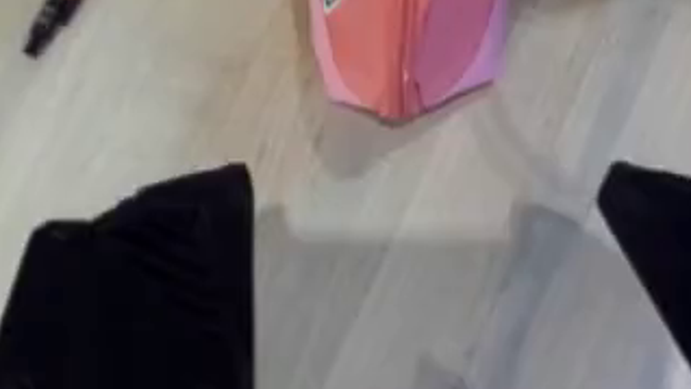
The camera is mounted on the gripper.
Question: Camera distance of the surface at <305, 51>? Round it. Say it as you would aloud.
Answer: thirty-six centimetres

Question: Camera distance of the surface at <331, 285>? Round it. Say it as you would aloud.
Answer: thirty-four centimetres

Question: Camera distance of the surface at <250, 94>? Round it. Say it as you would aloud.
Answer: thirty-six centimetres

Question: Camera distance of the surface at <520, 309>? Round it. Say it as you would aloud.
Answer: thirty-four centimetres

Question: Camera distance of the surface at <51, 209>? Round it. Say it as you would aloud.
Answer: thirty-five centimetres

